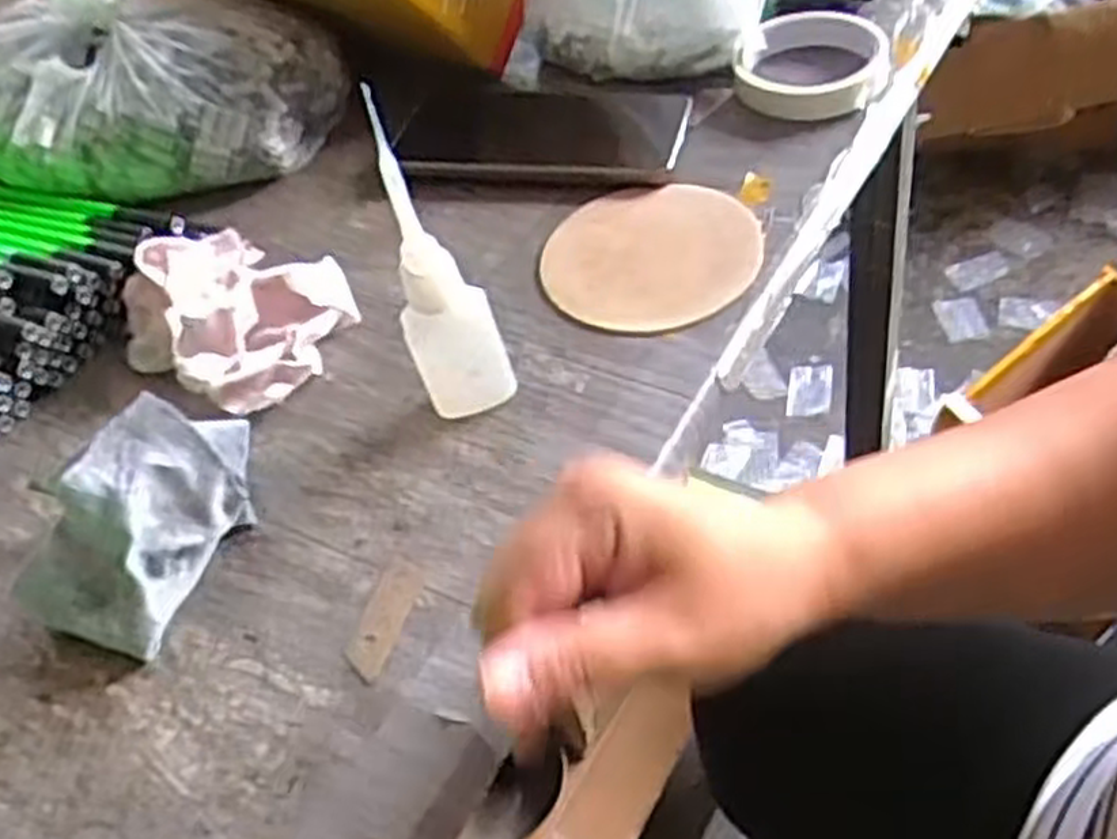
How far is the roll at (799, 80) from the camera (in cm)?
58.1
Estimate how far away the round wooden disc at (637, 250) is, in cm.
50.0
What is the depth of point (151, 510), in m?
0.359
